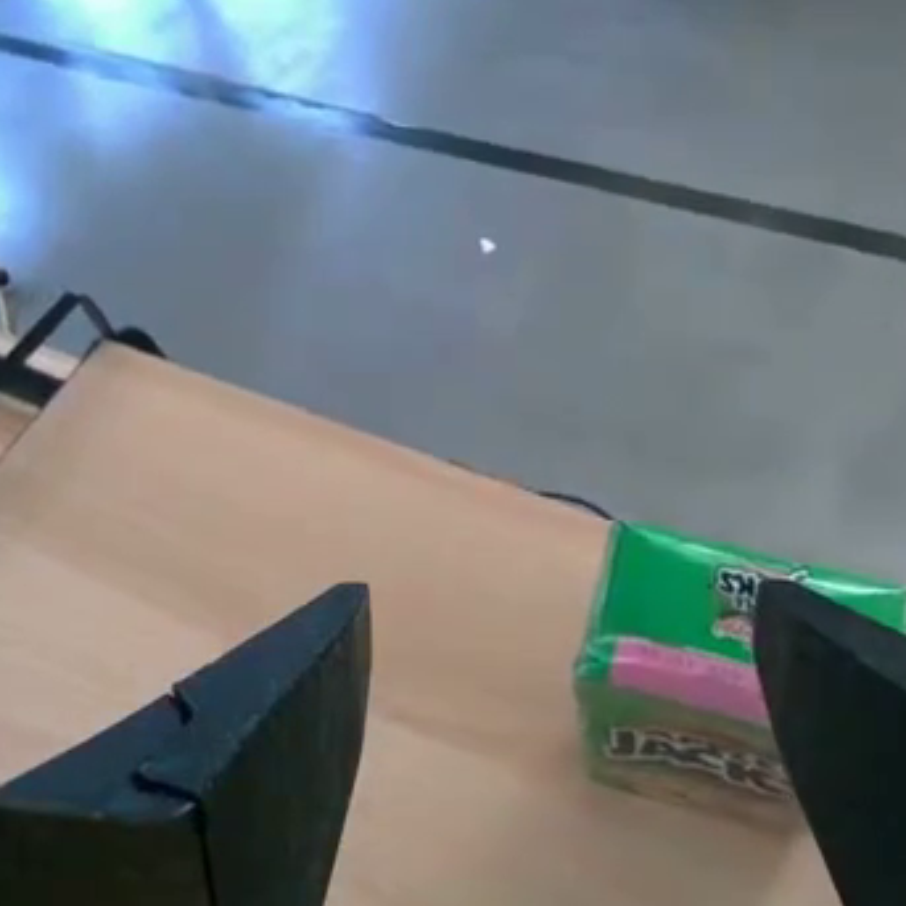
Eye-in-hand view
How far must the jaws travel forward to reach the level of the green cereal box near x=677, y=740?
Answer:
3.3 in.
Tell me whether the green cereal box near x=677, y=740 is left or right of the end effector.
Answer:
Right.
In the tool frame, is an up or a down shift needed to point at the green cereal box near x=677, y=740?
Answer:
Down.
